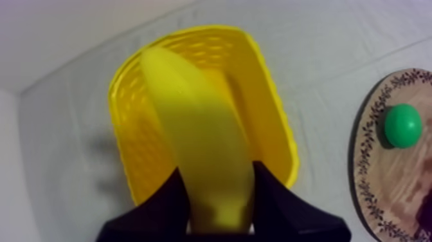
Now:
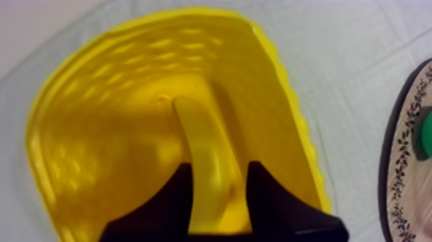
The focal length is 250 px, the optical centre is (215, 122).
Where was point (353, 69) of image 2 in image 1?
[329, 74]
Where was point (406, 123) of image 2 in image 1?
[370, 116]
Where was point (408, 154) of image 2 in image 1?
[373, 140]
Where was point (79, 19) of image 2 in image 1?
[137, 25]
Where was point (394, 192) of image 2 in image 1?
[360, 167]
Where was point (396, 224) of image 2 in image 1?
[363, 196]
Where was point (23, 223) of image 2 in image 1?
[66, 172]
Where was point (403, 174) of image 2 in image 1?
[368, 155]
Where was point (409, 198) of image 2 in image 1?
[375, 177]
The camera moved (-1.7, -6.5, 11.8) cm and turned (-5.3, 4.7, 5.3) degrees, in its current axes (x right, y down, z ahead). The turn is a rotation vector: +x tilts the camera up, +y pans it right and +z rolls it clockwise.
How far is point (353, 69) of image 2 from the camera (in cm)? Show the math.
Match in image 1: (329, 74)
Lens distortion: too large to triangulate
Depth ≈ 25.6 cm
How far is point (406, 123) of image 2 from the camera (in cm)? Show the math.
Match in image 1: (370, 116)
Lens distortion: too large to triangulate
Depth ≈ 23.3 cm
